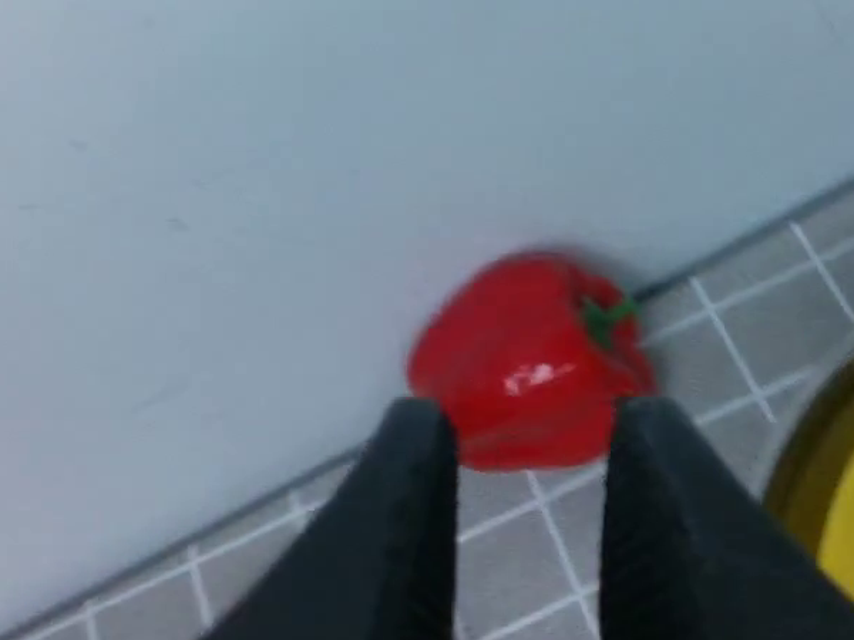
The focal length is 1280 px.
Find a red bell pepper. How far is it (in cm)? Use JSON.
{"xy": [525, 361], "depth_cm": 43.6}
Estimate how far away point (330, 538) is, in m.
0.089
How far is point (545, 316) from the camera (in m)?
0.440
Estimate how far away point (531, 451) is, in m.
0.465
